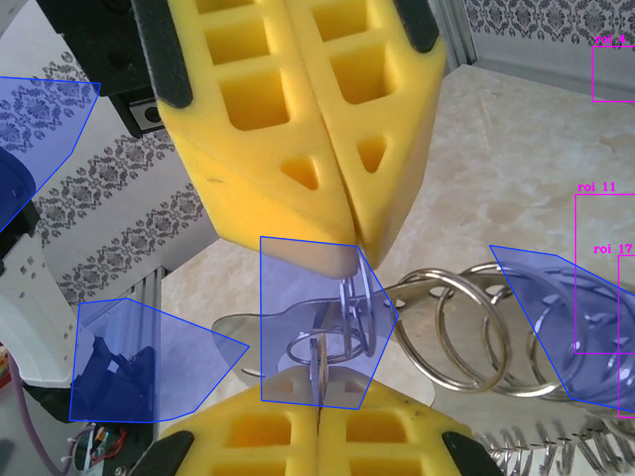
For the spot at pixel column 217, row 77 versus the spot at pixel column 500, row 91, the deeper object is the spot at pixel column 500, row 91.
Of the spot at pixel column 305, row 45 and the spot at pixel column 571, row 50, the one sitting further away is the spot at pixel column 571, row 50.
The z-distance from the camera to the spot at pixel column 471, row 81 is 66.8 centimetres.
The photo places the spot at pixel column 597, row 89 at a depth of 50.9 centimetres.
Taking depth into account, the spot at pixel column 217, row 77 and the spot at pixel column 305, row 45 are 1.6 centimetres apart.
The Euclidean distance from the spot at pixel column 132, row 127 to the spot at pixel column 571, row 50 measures 62.7 centimetres.
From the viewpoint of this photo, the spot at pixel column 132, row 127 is 12.9 centimetres away.
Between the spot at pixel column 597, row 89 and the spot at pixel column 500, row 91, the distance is 13.3 centimetres.
